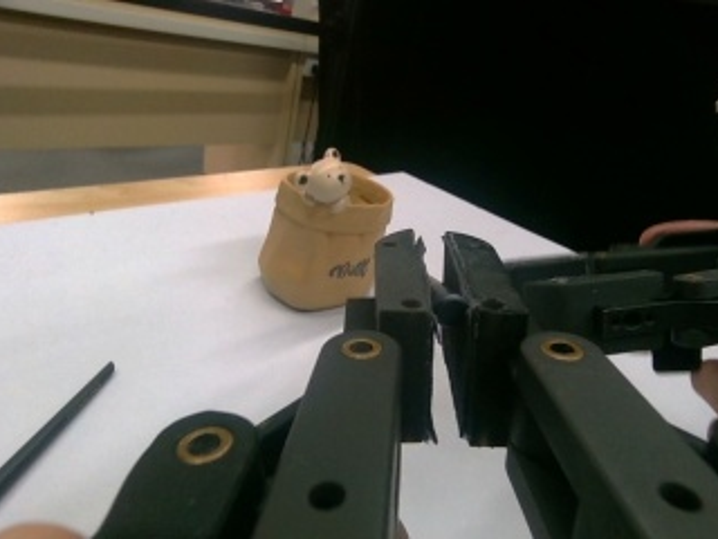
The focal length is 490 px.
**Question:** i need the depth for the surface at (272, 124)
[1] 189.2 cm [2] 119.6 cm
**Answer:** [1]

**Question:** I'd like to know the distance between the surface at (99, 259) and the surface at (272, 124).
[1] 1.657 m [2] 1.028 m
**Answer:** [1]

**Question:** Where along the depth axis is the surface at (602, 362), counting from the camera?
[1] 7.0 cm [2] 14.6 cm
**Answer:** [1]

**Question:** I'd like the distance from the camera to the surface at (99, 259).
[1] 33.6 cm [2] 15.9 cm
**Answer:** [1]

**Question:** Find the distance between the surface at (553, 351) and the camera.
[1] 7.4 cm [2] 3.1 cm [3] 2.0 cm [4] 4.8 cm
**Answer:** [1]

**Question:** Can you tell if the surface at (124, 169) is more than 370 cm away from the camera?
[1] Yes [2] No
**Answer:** [2]

